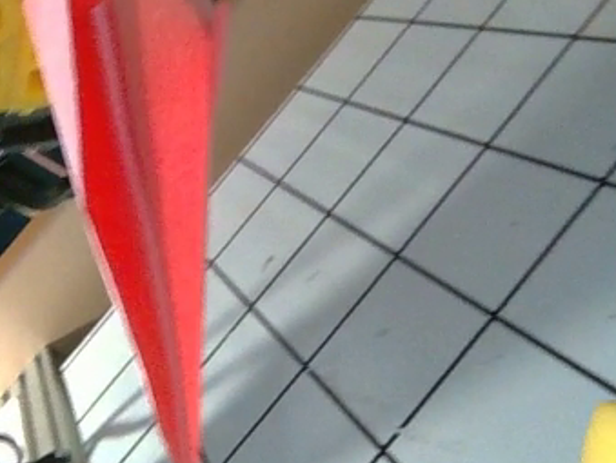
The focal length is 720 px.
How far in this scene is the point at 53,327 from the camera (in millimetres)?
813

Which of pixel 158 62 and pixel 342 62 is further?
pixel 342 62

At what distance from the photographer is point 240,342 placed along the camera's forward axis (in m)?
0.58

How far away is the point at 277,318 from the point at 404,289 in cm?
11.6

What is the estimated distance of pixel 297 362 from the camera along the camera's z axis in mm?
521

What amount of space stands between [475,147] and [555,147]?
0.06 metres

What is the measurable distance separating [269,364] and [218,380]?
54 millimetres

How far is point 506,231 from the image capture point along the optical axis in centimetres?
46.6

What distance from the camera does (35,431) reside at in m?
0.71

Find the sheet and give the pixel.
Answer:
[135,66]

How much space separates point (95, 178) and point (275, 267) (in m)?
0.48

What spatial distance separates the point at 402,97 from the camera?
63.0 cm

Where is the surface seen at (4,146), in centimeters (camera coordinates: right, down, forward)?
(-8.8, -2.5, 19.8)

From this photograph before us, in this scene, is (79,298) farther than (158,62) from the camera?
Yes

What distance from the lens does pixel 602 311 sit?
392mm

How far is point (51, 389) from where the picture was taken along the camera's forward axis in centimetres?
74.2

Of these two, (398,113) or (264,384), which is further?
(398,113)

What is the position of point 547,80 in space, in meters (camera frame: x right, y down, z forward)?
(0.165, -0.106, 0.521)
